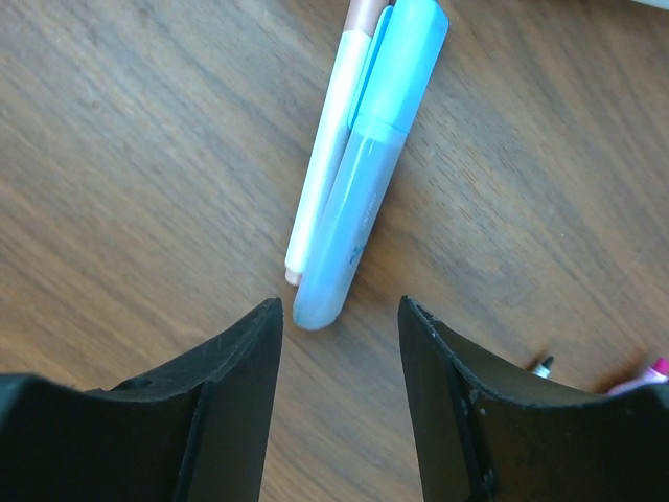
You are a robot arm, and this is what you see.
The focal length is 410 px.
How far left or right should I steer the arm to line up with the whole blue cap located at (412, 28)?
right by 0.023m
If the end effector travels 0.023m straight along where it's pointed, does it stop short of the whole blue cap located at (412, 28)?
yes
